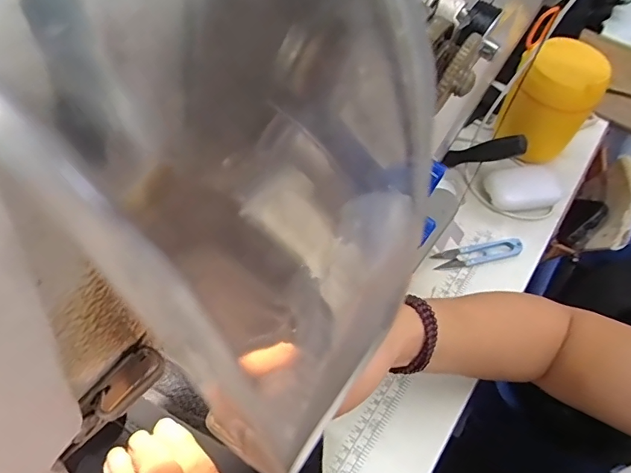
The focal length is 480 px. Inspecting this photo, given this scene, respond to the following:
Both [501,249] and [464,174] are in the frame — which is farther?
[464,174]

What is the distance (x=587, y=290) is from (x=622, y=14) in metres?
0.439

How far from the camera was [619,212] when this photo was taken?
1.863ft

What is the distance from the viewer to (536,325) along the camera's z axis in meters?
0.351

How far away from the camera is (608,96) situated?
64.4cm

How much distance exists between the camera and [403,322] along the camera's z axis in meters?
0.283

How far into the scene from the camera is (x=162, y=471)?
192 millimetres

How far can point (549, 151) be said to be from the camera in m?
0.580

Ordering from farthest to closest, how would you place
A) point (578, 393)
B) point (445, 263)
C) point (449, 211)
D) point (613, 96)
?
point (613, 96) → point (445, 263) → point (449, 211) → point (578, 393)

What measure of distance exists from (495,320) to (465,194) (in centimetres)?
25.9

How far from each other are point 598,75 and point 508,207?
167 millimetres

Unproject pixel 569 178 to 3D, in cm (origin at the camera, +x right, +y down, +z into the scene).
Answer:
(30.2, -7.0, 56.5)

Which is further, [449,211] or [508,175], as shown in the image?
[508,175]

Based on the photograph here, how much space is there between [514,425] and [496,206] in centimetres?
24.9

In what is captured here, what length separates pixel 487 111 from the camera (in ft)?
2.141

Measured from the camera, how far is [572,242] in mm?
585

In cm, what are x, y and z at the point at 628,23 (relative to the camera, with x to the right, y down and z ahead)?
(48.6, -33.0, 73.5)

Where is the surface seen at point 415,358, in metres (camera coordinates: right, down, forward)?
(0.063, 0.076, 0.298)

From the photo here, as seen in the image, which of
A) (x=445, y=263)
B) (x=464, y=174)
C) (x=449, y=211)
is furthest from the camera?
(x=464, y=174)

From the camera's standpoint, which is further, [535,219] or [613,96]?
[613,96]

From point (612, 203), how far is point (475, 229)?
0.191 metres

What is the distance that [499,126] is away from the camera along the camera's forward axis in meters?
0.575

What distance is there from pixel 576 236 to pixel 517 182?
0.115 m
